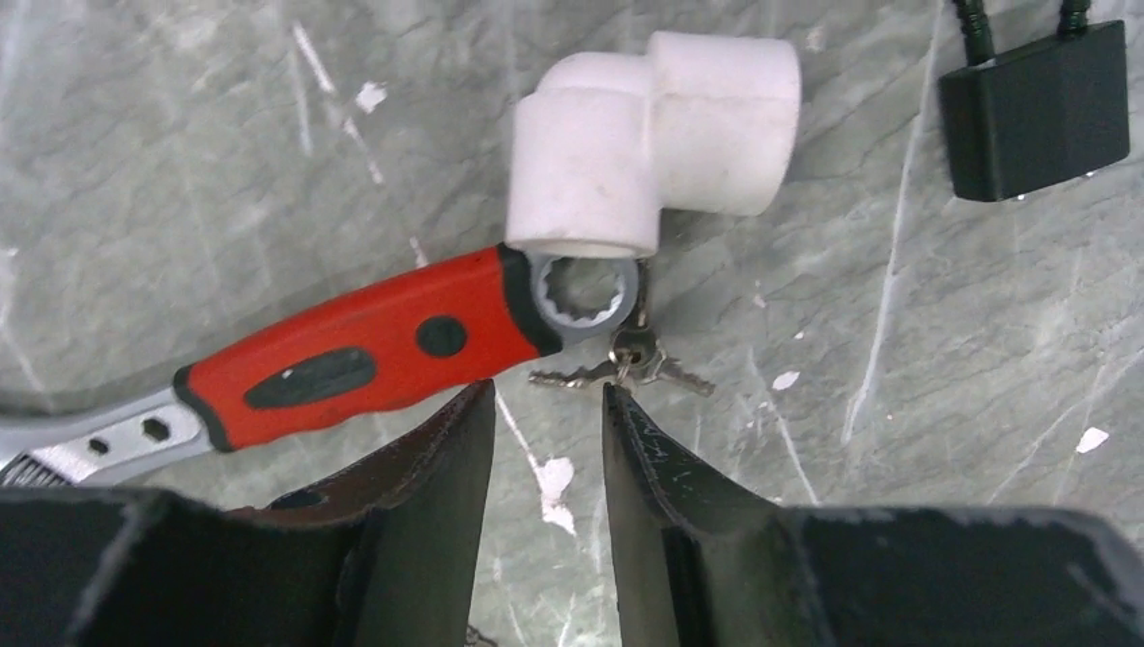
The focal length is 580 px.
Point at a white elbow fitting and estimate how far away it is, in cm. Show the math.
Position in the image: (653, 131)
Edges: (515, 137), (789, 155)
Apparent size = √((789 - 515)² + (155 - 137)²) = 275 px
Physical size ≈ 5.6 cm
Depth = focal length × physical size / apparent size = 580 × 5.6 / 275 = 11.8 cm
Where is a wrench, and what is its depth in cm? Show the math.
Position in the image: (422, 333)
Edges: (297, 314), (335, 424)
Apparent size = √((335 - 297)² + (424 - 314)²) = 116 px
Physical size ≈ 3.3 cm
Depth = focal length × physical size / apparent size = 580 × 3.3 / 116 = 16.5 cm
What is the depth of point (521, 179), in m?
0.121
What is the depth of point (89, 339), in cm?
17.3
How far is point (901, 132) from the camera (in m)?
0.150
